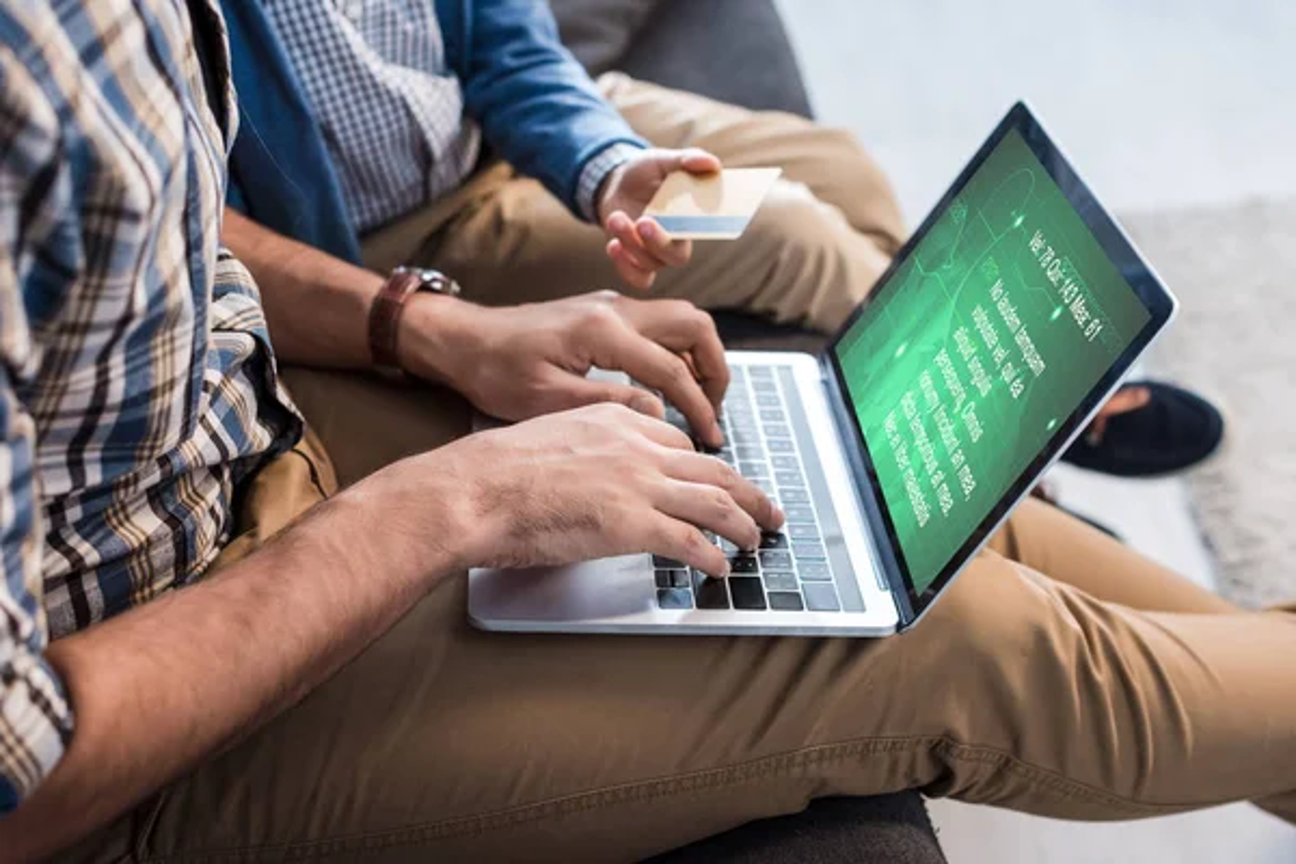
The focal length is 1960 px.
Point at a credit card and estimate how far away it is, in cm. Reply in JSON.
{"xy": [711, 201], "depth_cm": 120.9}
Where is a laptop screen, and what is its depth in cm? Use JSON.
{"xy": [981, 353], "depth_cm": 110.6}
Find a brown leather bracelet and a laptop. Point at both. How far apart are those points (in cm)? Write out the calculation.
Brown leather bracelet: at (396, 307), depth ≈ 123.9 cm
Laptop: at (897, 422), depth ≈ 115.7 cm
Offset across the image ≈ 31.5 cm
Depth offset = 123.9 − 115.7 = 8.2 cm
Straight-line distance = √(offset across the image² + depth offset²) = √(31.5² + 8.2²) = 32.5 cm
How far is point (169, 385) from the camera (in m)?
0.953
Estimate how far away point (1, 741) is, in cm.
85.6
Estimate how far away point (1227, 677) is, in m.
1.118
